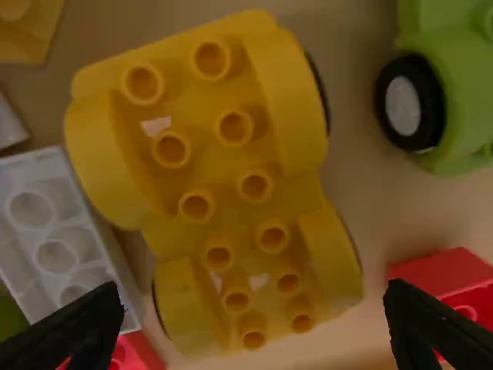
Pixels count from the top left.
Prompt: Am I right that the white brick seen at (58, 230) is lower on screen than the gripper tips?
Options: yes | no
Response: no

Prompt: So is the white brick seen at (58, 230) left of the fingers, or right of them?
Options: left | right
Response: left

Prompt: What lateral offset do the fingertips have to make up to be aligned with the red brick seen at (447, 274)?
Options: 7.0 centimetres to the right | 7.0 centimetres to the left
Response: 7.0 centimetres to the right

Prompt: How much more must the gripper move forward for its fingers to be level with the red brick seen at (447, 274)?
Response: 1.4 centimetres

